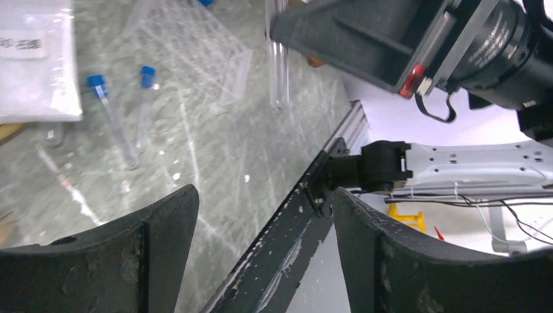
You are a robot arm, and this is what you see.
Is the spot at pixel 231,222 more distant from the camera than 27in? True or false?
false
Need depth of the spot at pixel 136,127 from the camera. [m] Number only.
0.267
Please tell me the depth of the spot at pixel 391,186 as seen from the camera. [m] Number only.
0.462
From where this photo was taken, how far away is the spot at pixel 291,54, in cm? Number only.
51.2
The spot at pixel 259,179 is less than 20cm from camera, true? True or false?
false
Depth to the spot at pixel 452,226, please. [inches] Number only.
31.7
